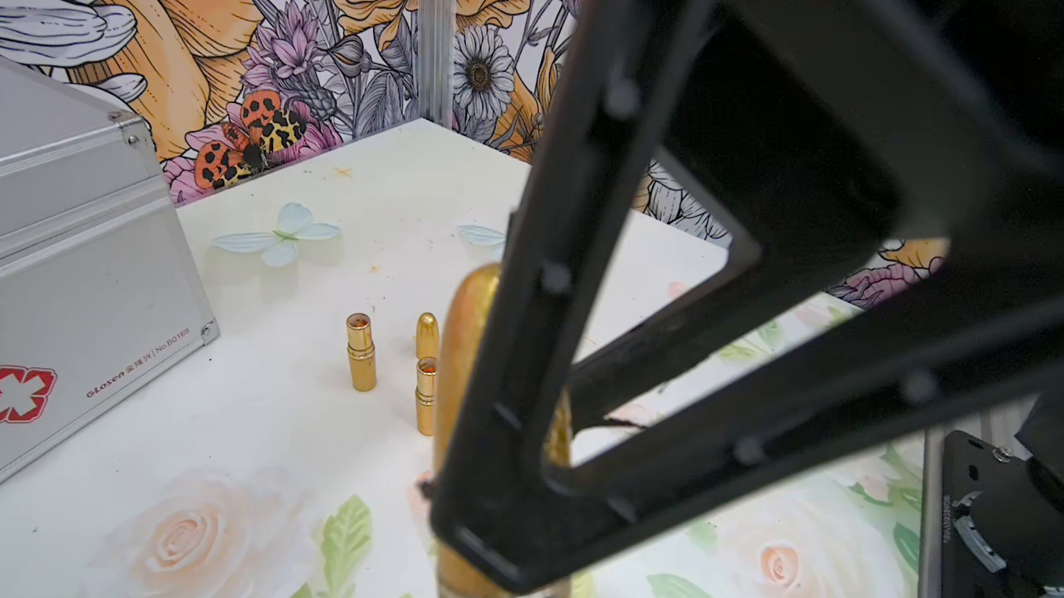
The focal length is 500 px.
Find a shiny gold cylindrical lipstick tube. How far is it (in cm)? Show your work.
Location: (357, 324)
Edges: (357, 312), (365, 391)
Apparent size = sqrt((365 - 357)^2 + (391 - 312)^2) = 79 px
Real size: about 5.9 cm
Depth = focal length * real size / apparent size = 500 * 5.9 / 79 = 37.3 cm
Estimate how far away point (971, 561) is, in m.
0.335
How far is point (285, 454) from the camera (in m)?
0.342
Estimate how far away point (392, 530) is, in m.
0.313
